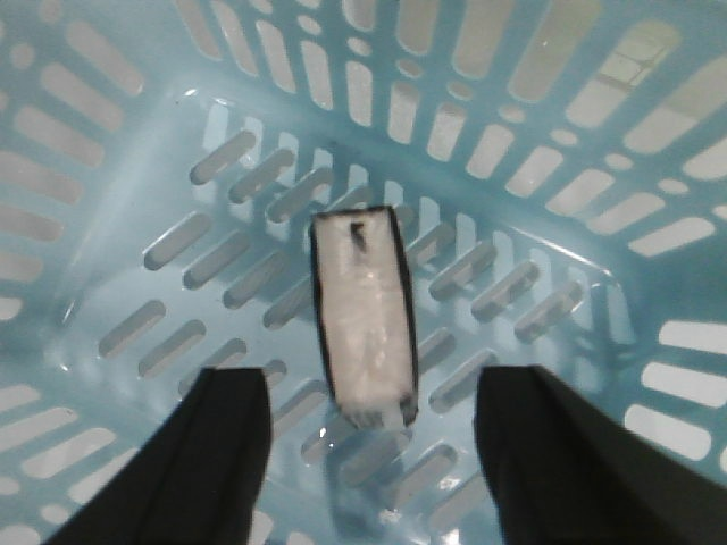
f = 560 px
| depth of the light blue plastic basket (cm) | 21.2 |
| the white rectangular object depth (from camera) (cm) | 15.0 |
